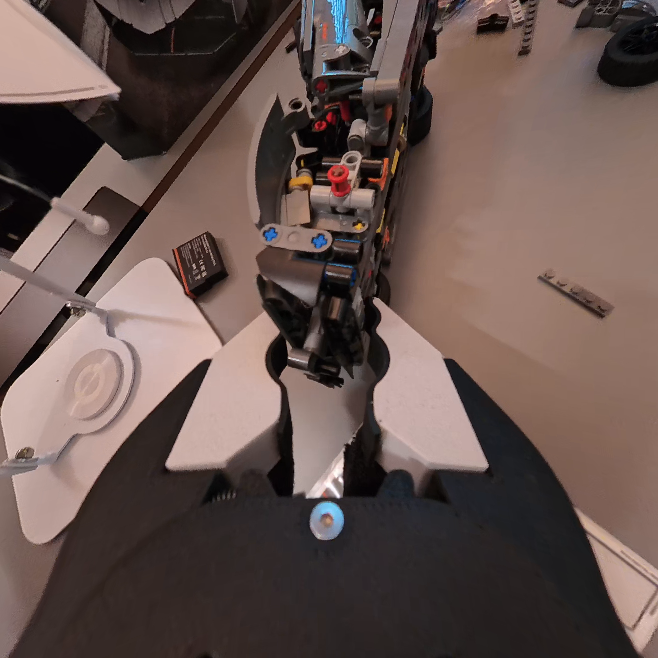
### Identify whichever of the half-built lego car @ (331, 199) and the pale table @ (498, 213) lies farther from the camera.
pale table

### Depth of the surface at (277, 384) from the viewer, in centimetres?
8.2

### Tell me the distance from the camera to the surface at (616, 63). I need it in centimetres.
18.9

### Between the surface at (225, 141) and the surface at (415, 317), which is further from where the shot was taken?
surface at (225, 141)

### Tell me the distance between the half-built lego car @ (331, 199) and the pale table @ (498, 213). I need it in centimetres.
15.5

